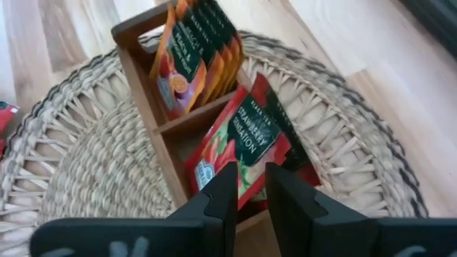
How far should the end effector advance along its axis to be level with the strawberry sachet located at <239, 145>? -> To be level with the strawberry sachet located at <239, 145>, the gripper must still advance 2.0 cm.
